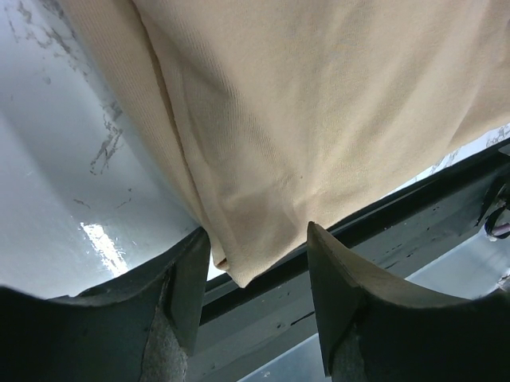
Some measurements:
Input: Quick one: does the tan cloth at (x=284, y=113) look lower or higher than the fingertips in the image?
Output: higher
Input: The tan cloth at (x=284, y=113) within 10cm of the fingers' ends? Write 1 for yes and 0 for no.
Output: 1
